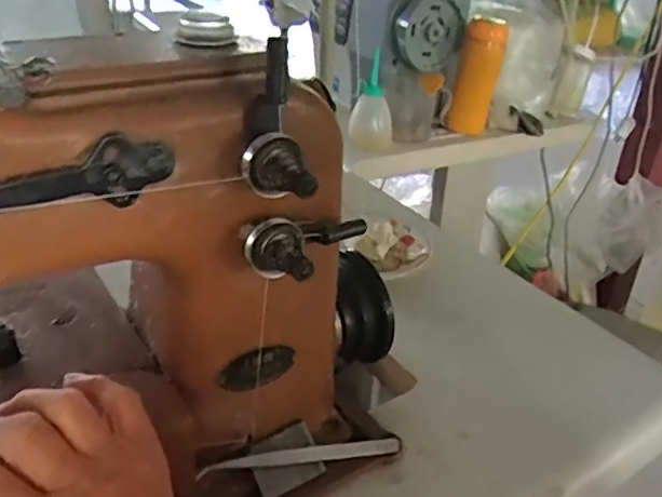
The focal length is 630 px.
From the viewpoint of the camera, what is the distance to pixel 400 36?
0.98 m

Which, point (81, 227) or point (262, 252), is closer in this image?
point (81, 227)

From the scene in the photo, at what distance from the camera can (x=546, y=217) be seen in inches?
59.07

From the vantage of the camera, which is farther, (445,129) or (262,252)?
(445,129)

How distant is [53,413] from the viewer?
0.29 metres

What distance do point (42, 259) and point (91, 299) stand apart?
0.15 meters

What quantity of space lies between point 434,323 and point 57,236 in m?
0.39

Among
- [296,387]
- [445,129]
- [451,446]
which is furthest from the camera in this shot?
[445,129]

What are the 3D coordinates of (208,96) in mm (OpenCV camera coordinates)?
(-58, -72, 299)

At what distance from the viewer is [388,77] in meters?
1.01

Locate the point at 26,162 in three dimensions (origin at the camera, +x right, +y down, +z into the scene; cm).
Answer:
(-12.5, -3.5, 26.3)

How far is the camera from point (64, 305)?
432 millimetres

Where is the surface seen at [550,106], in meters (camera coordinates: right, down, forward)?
(0.424, -0.274, 1.194)

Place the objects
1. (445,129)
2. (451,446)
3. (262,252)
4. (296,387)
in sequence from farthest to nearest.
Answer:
(445,129)
(451,446)
(296,387)
(262,252)

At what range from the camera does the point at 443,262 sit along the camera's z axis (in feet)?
2.01

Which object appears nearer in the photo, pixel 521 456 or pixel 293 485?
pixel 293 485

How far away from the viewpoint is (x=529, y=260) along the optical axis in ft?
5.15

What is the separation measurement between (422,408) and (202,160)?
351 millimetres

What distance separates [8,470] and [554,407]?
433mm

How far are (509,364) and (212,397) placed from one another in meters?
0.29

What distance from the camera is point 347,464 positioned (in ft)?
1.39

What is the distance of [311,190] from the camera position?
283 mm

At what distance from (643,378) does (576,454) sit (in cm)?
9.5
